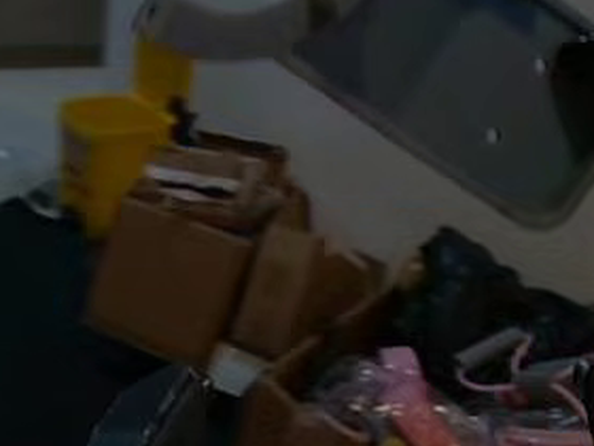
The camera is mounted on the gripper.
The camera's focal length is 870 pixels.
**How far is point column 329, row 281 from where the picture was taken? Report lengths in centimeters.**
113.5 centimeters

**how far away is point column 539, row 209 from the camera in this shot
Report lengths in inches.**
7.2 inches

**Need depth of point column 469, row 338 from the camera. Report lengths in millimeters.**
971 millimeters

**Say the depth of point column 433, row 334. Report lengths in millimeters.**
978 millimeters

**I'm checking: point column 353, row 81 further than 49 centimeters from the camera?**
no

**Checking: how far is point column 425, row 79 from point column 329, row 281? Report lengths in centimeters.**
95.1 centimeters

